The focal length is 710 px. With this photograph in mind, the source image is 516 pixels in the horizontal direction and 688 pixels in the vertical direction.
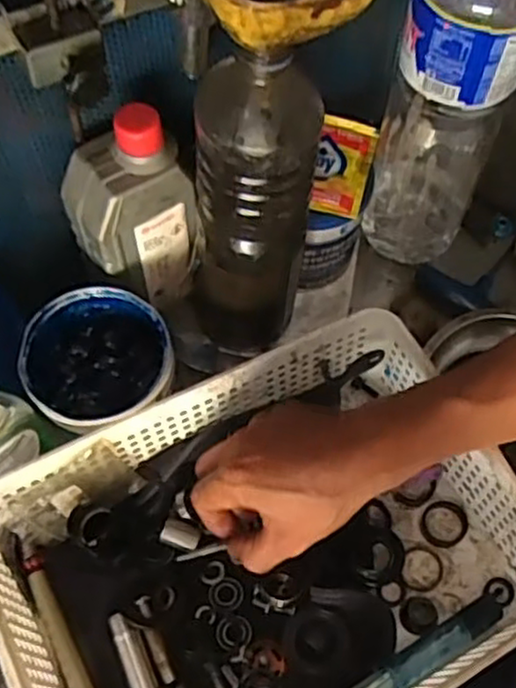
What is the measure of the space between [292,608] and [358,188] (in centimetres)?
31.9

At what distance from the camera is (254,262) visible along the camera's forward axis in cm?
48.8

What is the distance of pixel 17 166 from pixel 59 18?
0.125 meters

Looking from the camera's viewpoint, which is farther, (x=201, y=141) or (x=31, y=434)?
(x=31, y=434)

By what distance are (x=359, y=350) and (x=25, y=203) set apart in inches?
10.49

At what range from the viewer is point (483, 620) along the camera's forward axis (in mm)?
462

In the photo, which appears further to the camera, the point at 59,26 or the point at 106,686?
the point at 106,686

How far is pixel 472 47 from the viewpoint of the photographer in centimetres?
44.6

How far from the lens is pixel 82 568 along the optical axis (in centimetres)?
48.7

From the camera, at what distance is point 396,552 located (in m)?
0.496

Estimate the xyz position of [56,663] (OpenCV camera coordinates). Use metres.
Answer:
(-0.133, 0.211, 0.453)

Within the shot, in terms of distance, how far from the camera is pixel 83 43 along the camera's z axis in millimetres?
402

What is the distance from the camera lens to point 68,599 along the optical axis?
0.478 metres

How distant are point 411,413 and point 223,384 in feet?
0.457

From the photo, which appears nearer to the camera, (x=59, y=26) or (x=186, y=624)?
(x=59, y=26)

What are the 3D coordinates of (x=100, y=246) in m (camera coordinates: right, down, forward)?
(-0.107, -0.065, 0.501)

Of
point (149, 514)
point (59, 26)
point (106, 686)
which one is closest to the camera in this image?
point (59, 26)

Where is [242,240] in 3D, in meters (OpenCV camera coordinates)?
(-0.010, -0.066, 0.470)

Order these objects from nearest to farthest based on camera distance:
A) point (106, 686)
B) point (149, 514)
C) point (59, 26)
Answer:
1. point (59, 26)
2. point (106, 686)
3. point (149, 514)

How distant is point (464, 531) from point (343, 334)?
0.173 m

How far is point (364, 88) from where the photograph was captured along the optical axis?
63.9 cm

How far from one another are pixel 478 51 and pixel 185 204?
0.215m

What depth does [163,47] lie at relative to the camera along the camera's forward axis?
48.3 centimetres
